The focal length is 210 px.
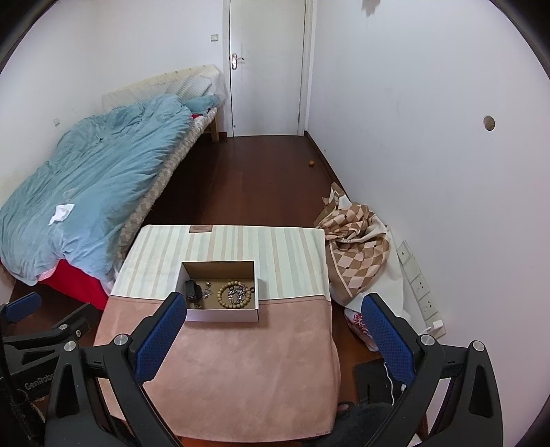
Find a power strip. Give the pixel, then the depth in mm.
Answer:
(420, 292), 665 mm

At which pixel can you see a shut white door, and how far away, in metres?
[268,69], 1.778 metres

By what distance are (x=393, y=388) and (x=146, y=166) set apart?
1395 millimetres

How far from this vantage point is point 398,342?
68mm

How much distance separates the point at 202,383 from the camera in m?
0.329

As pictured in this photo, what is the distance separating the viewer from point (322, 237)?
2.071ft

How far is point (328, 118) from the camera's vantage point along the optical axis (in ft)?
5.222

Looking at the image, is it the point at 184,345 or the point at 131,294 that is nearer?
the point at 184,345

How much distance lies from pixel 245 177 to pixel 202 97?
955 mm

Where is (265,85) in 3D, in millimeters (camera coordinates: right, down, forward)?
(-86, -1633, 1915)

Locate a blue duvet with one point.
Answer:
(89, 165)

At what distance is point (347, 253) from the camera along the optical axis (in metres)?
0.880

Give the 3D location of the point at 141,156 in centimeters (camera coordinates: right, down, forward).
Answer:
(-58.5, -34.2, 76.4)

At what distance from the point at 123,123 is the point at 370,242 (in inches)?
83.08

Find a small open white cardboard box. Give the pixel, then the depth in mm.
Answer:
[221,315], 397 mm

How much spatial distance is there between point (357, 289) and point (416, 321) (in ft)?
0.999

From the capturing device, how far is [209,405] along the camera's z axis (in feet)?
0.974

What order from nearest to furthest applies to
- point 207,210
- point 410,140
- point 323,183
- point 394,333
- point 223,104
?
point 394,333 < point 410,140 < point 207,210 < point 323,183 < point 223,104

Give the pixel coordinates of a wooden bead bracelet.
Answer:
[237,292]

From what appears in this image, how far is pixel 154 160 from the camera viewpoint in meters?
0.808

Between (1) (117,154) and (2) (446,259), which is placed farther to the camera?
(1) (117,154)

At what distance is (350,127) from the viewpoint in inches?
48.23
